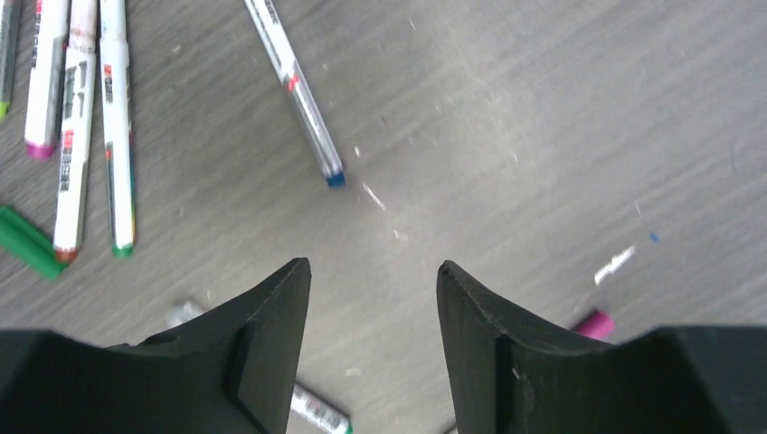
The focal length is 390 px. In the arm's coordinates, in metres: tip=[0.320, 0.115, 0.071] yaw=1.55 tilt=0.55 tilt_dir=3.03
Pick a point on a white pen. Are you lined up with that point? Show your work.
White pen: at (80, 50)
Spot straight below the gripper: (365, 219)
Error right in the picture ≈ -0.119 m
Error up in the picture ≈ 0.082 m
Picture right, in the arm's axes = (cos(yaw), sin(yaw)) = (cos(1.55), sin(1.55)) = (0.021, 1.000)
Picture up, in the arm's axes = (-sin(yaw), cos(yaw)) = (-1.000, 0.021)
Move = error right × picture right + error up × picture up = -0.119 × (0.021, 1.000) + 0.082 × (-1.000, 0.021) = (-0.084, -0.117) m
Goal = tip + move = (0.320, 0.115) + (-0.084, -0.117) = (0.236, -0.002) m
Distance to move = √((-0.084)² + (-0.117)²) = 0.144 m
Lined up (within 0.02 m)? 0.144 ≥ 0.02, so no
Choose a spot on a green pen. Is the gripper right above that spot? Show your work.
Green pen: at (24, 241)
Spot straight below the gripper: (365, 219)
Error right in the picture ≈ -0.165 m
Error up in the picture ≈ -0.003 m
Picture right, in the arm's axes = (cos(yaw), sin(yaw)) = (cos(1.55), sin(1.55)) = (0.021, 1.000)
Picture up, in the arm's axes = (-sin(yaw), cos(yaw)) = (-1.000, 0.021)
Move = error right × picture right + error up × picture up = -0.165 × (0.021, 1.000) + (-0.003) × (-1.000, 0.021) = (0.000, -0.165) m
Goal = tip + move = (0.320, 0.115) + (0.000, -0.165) = (0.320, -0.050) m
Distance to move = √(0.000² + (-0.165)²) = 0.165 m
Lined up (within 0.02 m)? 0.165 ≥ 0.02, so no
